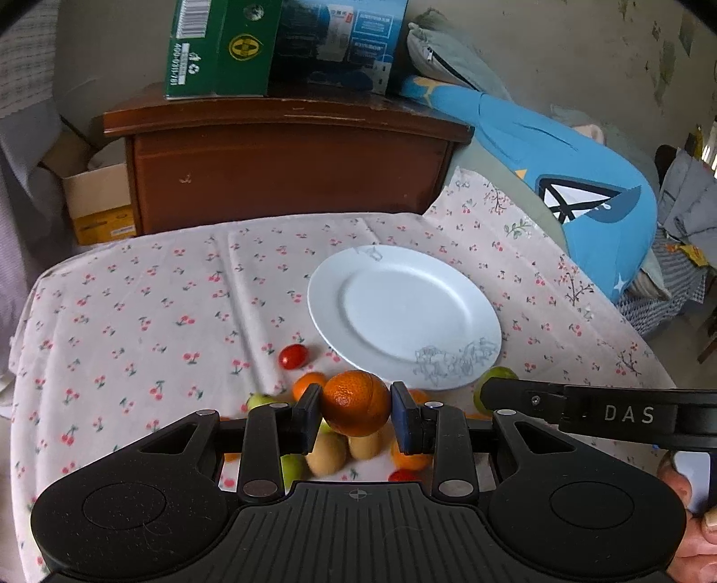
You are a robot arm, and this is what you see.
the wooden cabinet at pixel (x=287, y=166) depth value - 0.383 m
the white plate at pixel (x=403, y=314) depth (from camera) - 0.339 m
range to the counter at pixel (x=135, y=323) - 0.261 m
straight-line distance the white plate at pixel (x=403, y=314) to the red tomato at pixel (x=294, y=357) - 0.128 m
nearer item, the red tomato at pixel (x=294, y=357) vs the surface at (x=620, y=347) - the red tomato at pixel (x=294, y=357)
